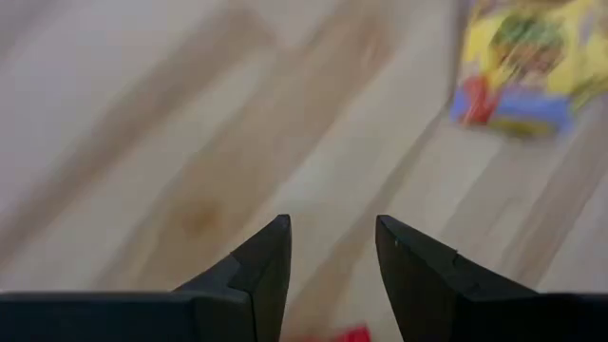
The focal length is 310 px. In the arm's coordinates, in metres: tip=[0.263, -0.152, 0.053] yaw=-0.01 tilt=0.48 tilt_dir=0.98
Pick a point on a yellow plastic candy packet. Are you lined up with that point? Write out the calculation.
Yellow plastic candy packet: at (535, 62)
Where the gripper would land: (296, 214)
Offset right in the image: about 0.137 m
Offset up in the image: about 0.086 m
Image right, in the arm's axes = (cos(yaw), sin(yaw)) = (cos(-0.01), sin(-0.01)) = (1.000, -0.010)
Image up, in the arm's axes = (-sin(yaw), cos(yaw)) = (0.010, 1.000)
Move = offset right * image right + offset up * image up = 0.137 * (1.000, -0.010) + 0.086 * (0.010, 1.000) = (0.138, 0.085) m
Target = tip + move = (0.263, -0.152) + (0.138, 0.085) = (0.401, -0.067) m
Length of the move = sqrt(0.138^2 + 0.085^2) = 0.162 m
Lined up (within 0.02 m)? 0.162 >= 0.02, so no
